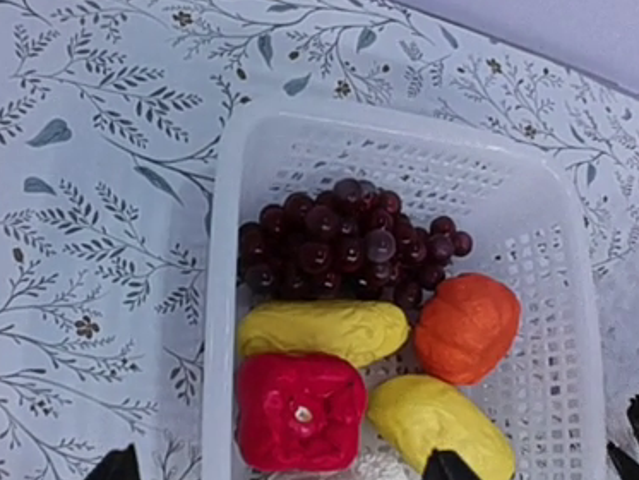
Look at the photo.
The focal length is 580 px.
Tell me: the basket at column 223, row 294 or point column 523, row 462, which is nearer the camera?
basket at column 223, row 294

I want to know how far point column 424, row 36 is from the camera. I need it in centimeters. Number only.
52.8

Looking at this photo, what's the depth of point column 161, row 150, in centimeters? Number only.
39.5

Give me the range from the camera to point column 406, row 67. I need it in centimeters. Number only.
50.7

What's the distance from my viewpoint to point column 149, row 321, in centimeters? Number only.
36.3

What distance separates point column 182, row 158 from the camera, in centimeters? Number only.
40.0

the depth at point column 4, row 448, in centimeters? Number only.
30.4

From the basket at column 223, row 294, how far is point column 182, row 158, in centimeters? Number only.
15.4

